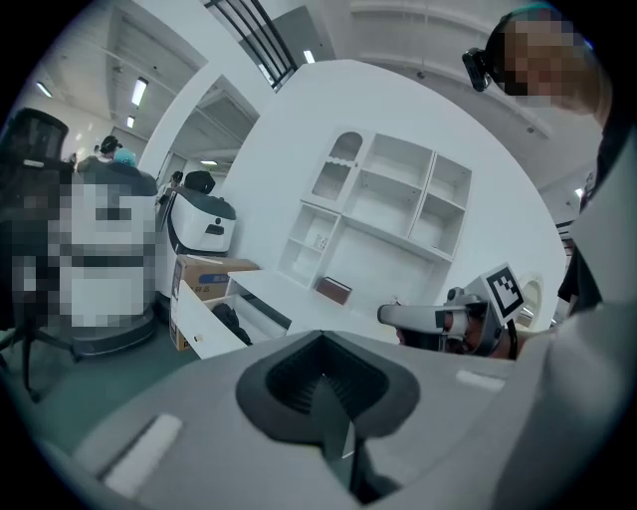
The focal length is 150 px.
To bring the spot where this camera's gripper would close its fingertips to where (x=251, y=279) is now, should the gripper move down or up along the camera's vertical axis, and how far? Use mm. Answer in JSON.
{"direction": "down", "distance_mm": 61}

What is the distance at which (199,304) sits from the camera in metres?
0.388

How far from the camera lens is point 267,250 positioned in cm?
129.8

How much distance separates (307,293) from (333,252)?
0.371 metres

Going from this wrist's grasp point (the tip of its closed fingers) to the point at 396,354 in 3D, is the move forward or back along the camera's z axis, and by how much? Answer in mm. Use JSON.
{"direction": "back", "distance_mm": 41}

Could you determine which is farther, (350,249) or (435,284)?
(350,249)

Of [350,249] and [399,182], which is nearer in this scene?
[399,182]

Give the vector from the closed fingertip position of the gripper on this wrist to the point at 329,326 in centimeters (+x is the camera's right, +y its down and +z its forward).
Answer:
(3.5, 23.5, 47.7)

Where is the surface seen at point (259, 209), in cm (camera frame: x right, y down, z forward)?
(-57.8, -45.0, 135.4)

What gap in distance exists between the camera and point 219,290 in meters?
0.906

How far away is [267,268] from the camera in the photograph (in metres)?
1.289

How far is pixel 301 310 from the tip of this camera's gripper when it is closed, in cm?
55.3

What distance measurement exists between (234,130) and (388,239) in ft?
11.402

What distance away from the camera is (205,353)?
1.242 ft

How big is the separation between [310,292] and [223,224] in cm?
88.9

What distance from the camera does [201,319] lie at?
0.384m

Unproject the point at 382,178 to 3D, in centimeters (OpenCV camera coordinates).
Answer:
(39.1, -48.0, 82.8)

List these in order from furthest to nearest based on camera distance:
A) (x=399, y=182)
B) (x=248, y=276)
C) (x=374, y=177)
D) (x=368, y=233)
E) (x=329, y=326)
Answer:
(x=368, y=233)
(x=374, y=177)
(x=399, y=182)
(x=248, y=276)
(x=329, y=326)

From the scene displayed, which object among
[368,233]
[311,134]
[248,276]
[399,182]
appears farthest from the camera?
[311,134]

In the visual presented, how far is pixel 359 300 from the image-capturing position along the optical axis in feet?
3.385

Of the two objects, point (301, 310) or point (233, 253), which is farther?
point (233, 253)

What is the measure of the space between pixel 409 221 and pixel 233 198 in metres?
1.707

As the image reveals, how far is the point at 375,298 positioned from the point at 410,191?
0.744 metres

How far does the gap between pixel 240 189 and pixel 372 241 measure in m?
1.464

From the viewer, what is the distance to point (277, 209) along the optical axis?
1.287m

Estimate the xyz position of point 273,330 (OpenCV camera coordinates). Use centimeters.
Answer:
(-21.1, 33.9, 63.2)

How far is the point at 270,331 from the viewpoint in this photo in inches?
25.12
